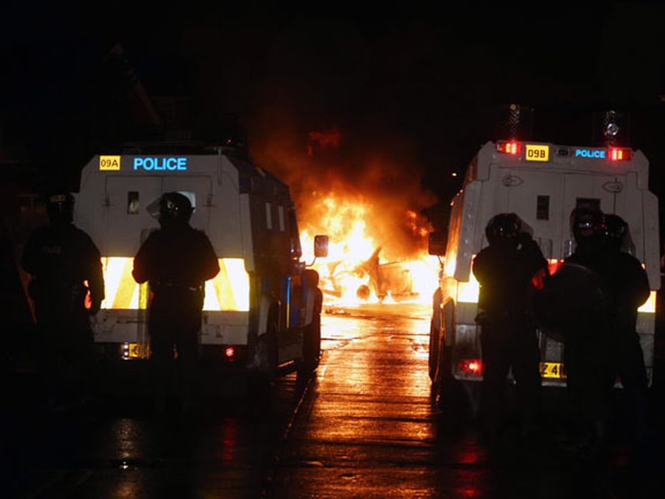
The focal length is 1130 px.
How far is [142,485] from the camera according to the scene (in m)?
7.04

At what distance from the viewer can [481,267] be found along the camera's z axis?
365 inches

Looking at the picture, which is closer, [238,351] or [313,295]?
[238,351]

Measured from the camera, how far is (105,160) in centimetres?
1085

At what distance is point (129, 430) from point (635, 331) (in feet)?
13.6

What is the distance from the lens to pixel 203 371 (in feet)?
35.1

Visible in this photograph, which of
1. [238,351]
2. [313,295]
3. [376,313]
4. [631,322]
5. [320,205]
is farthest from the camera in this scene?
[320,205]

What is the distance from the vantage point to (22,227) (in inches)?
605

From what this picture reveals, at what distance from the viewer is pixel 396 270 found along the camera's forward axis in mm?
32728

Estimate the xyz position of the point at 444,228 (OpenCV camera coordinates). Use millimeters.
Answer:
(1467, -280, 14732)

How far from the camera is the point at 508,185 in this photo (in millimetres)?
10300

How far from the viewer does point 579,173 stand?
406 inches

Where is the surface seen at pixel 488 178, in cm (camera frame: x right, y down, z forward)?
(142, -64, 1029)

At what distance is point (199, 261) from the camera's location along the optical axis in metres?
9.75

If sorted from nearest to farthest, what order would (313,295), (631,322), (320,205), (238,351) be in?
(631,322) → (238,351) → (313,295) → (320,205)

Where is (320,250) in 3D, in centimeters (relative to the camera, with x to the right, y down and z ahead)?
(-15, 1, 1402)

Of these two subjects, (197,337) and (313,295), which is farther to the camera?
(313,295)

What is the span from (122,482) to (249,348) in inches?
135

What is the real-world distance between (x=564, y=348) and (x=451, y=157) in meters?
40.1

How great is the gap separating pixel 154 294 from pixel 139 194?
4.60 feet

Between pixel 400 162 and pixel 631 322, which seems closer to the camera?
pixel 631 322

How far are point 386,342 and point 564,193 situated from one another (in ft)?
29.2

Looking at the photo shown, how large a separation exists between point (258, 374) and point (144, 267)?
173 centimetres
